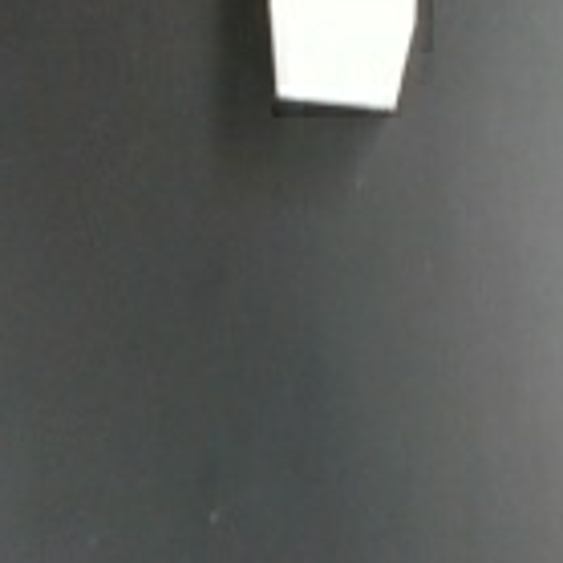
Estimate depth: the spot at [22, 354]. Give it in cm. Tell me briefly.
It's about 15.9 centimeters away.

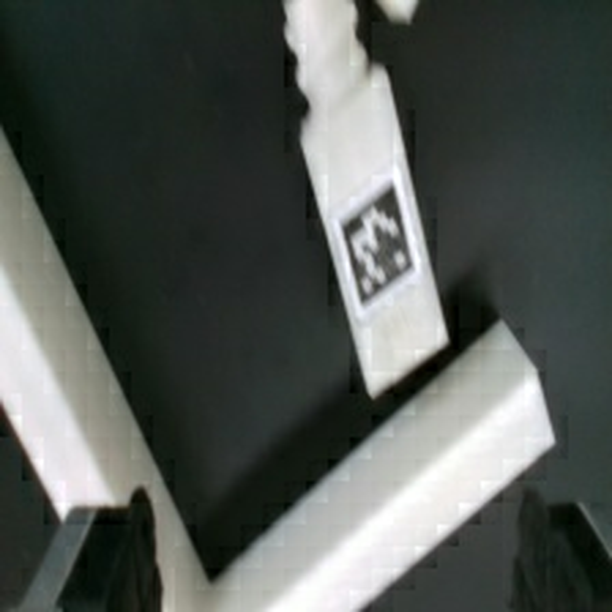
Estimate depth: the spot at [370, 301]. Give it in cm. Tell me briefly.
It's about 15.4 centimeters away.

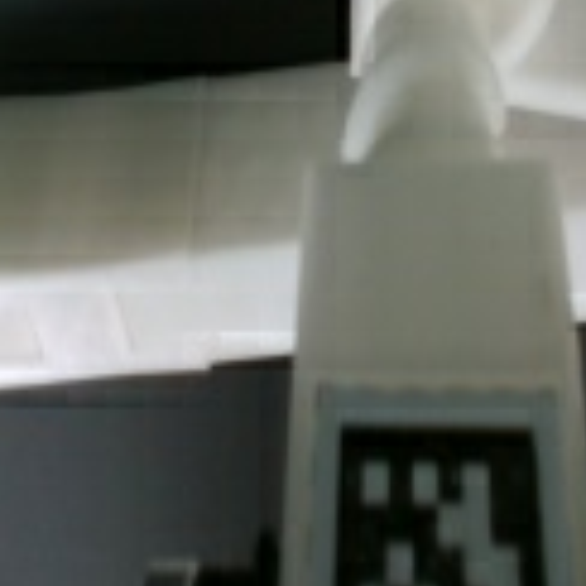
Estimate depth: the spot at [36, 444]. Give it in cm. Tell me briefly.
It's about 24.2 centimeters away.

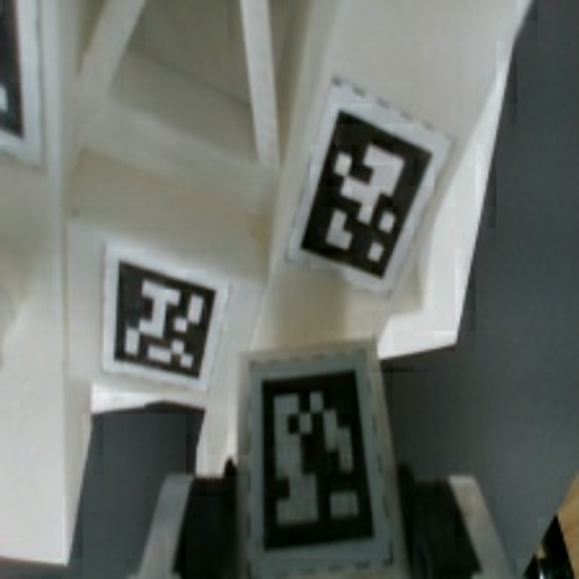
Estimate depth: the spot at [37, 135]. Give it in cm. Tell me briefly.
It's about 7.1 centimeters away.

